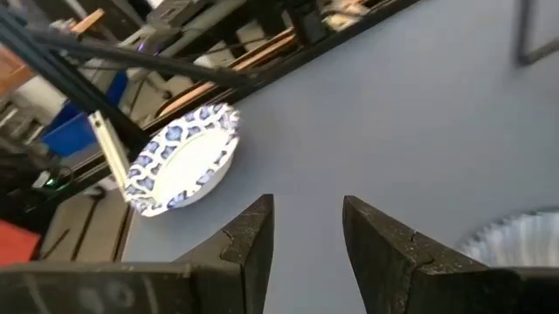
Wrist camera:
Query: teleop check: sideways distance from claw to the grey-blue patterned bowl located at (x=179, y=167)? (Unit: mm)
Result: 170 mm to the left.
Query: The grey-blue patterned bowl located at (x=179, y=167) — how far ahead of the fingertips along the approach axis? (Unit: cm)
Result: ~30.9 cm.
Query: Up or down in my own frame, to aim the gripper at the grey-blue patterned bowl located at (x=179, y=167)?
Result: Down.
